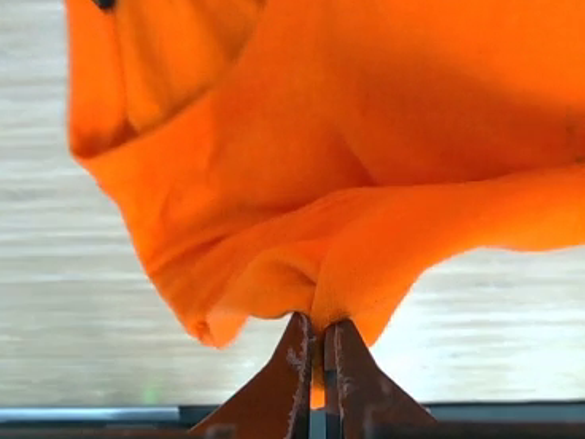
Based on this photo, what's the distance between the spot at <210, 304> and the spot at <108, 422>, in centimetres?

16.3 centimetres

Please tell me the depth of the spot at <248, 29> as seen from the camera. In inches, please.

10.0 inches

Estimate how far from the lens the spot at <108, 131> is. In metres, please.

0.275 metres

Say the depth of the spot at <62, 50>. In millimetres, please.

273 millimetres

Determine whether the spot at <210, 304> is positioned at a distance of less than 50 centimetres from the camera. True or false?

true

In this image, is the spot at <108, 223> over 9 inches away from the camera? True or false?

true

